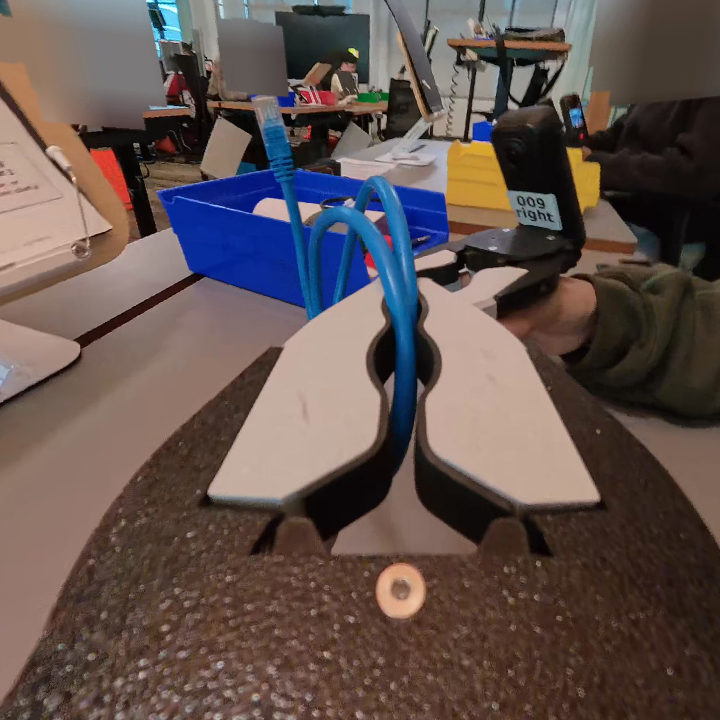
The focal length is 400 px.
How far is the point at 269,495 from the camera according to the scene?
0.069 metres

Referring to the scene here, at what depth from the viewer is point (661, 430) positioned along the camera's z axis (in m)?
0.292

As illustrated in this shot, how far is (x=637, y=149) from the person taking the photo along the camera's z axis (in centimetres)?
89.5

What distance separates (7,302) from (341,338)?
12.20 inches

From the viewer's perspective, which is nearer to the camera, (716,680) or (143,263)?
(716,680)

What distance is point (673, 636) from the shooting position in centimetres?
4.5

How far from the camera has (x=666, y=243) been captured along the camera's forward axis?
33.67 inches

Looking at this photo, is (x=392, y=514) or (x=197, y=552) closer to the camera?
(x=197, y=552)

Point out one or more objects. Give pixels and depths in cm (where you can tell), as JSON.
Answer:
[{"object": "yellow bin", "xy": [469, 174], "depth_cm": 72.2}, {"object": "coiled blue network cable", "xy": [404, 355]}, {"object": "blue plastic bin", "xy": [236, 231], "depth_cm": 43.7}, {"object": "grey table", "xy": [30, 510], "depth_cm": 26.8}]

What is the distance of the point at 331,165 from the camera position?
84.9cm

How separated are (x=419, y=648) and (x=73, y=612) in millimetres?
44

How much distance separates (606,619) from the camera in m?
0.047

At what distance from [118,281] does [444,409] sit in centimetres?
54.5

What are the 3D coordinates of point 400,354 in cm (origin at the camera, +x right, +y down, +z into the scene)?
(1.2, -0.2, 10.8)

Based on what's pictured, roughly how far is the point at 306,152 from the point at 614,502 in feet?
2.941

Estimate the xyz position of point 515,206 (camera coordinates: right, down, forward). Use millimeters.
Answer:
(117, -116, 277)

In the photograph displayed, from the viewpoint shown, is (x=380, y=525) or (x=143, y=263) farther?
(x=143, y=263)

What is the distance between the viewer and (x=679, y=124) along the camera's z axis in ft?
2.483
